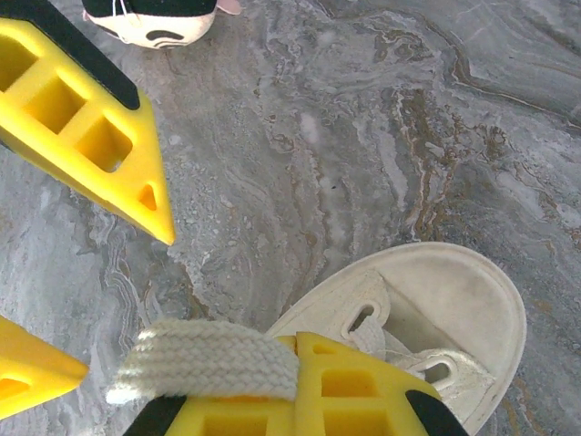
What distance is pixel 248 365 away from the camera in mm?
62

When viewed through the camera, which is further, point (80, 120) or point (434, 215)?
point (434, 215)

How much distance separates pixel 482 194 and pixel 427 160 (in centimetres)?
4.4

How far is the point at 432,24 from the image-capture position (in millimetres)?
325

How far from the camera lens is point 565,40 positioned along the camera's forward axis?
0.29 meters

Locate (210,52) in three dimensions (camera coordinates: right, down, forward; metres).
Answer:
(-0.079, -0.164, 0.350)

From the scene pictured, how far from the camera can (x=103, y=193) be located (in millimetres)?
85

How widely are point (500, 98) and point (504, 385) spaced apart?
218mm

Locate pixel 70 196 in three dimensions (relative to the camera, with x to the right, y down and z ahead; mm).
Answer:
(-179, -17, 288)

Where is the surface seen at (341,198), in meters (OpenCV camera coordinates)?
(0.036, -0.014, 0.252)

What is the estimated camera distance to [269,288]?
0.23m

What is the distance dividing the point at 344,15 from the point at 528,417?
1.153 feet

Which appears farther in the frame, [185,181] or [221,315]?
[185,181]

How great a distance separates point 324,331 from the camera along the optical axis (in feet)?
0.53

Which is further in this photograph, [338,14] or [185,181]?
[338,14]

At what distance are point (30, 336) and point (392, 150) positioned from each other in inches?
9.42

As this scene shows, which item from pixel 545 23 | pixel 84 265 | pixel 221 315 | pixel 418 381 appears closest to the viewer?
pixel 418 381

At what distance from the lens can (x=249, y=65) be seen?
1.091ft

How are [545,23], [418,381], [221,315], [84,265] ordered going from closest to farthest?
[418,381] → [221,315] → [84,265] → [545,23]

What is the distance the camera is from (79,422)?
0.677 feet

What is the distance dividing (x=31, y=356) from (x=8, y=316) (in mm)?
214

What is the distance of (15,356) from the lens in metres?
0.08

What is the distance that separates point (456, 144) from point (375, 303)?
0.514 feet
